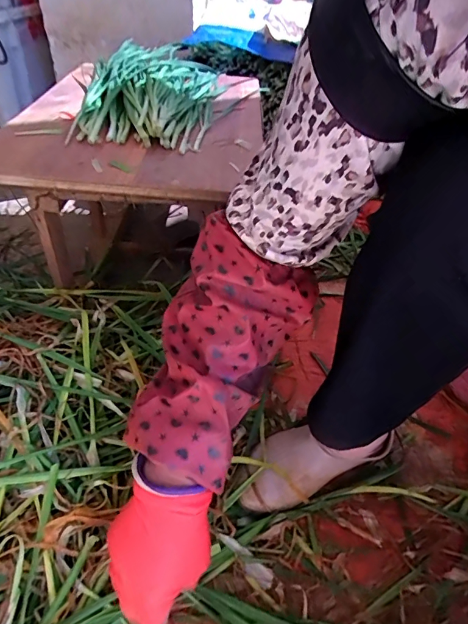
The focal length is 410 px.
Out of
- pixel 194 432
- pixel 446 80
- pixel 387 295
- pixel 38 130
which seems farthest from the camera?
pixel 38 130

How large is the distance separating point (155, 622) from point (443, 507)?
14.58 inches

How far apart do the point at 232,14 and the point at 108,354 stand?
0.97 metres

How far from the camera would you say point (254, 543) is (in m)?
0.46

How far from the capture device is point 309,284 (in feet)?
1.19

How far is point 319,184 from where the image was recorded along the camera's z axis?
0.28 m

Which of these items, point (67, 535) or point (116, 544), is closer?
point (116, 544)

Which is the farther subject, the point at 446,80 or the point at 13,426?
the point at 13,426

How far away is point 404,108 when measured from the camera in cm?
23.2

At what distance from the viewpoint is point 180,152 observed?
56.4cm

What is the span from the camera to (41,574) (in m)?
0.40

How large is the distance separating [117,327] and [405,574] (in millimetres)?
482

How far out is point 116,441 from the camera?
493 millimetres

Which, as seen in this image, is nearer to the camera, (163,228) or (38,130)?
(38,130)

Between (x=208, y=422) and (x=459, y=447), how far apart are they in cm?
42.7

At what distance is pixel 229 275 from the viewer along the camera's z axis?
33.7cm

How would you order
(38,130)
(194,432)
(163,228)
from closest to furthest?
(194,432) < (38,130) < (163,228)

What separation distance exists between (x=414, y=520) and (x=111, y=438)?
1.250ft

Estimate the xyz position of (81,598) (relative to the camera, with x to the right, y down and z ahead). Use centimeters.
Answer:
(-15.0, 28.2, 40.0)

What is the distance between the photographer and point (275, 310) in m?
0.37

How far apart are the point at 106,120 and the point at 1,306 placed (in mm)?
313

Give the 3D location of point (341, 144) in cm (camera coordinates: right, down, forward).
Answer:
(6.8, -10.7, 25.9)

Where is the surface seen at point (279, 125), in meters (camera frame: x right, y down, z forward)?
(0.032, -0.132, 0.288)
